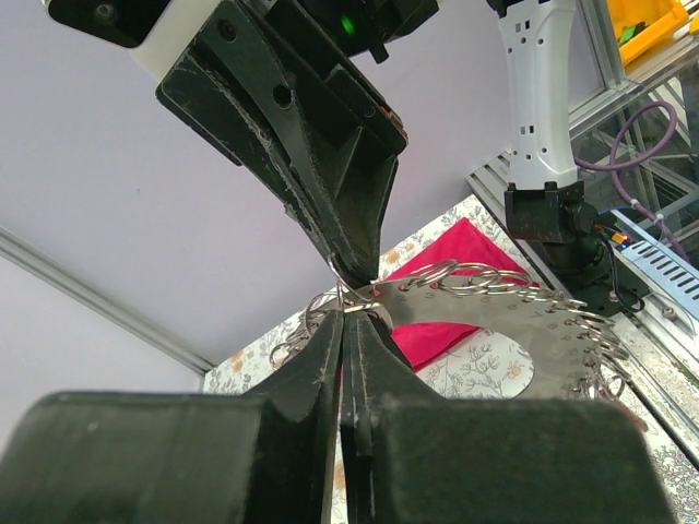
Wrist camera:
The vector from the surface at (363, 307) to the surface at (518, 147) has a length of 40.2 centimeters.
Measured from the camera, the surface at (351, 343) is 10.9 centimeters away.
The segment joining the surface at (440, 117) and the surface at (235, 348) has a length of 68.1 centimeters.
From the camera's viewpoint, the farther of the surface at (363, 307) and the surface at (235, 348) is the surface at (235, 348).
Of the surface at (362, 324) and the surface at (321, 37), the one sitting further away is the surface at (321, 37).
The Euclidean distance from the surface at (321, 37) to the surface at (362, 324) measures 13.7 centimeters.
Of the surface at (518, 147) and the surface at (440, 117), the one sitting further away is the surface at (440, 117).
